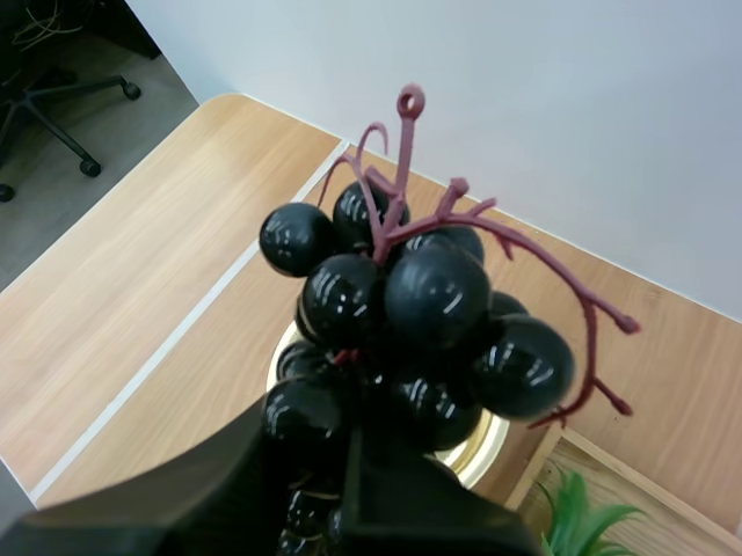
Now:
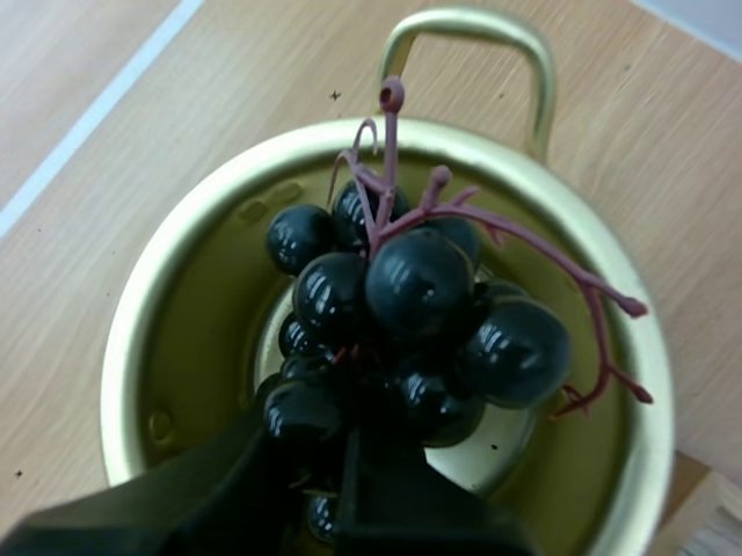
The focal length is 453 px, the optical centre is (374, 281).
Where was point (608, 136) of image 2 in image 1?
[495, 274]
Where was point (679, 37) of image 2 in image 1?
[522, 228]
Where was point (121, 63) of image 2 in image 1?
[238, 255]
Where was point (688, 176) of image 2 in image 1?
[535, 290]
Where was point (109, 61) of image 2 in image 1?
[232, 254]
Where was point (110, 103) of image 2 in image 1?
[233, 275]
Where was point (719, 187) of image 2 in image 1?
[550, 293]
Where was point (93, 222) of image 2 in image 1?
[224, 339]
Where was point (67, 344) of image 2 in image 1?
[210, 409]
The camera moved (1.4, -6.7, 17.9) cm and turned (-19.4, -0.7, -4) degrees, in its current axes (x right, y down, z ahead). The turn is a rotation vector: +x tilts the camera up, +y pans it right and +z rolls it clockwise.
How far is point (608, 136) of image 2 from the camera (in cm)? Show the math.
Same point in image 1: (495, 274)
Lens distortion: small
With the camera's turn undone = (495, 274) rotated by (19.4, 0.7, 4) degrees = (515, 123)
Disparity in x = 515 - 608 = -93 px
Pixels from centre = 515 - 374 = 141 px
Depth = (focal length * move right - pixels from centre * move ahead) / disparity = (453 * 1.4 - 141 * 17.9) / (-93) = (634.2 - 2523.9) / (-93) = -1889.7 / (-93) = 20.3 cm
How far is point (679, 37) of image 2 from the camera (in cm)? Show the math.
Same point in image 1: (522, 228)
Lens distortion: small
With the camera's turn undone = (522, 228) rotated by (19.4, 0.7, 4) degrees = (553, 71)
Disparity in x = 553 - 679 = -126 px
Pixels from centre = 553 - 374 = 179 px
Depth = (focal length * move right - pixels from centre * move ahead) / disparity = (453 * 1.4 - 179 * 17.9) / (-126) = (634.2 - 3204.1) / (-126) = -2569.9 / (-126) = 20.4 cm
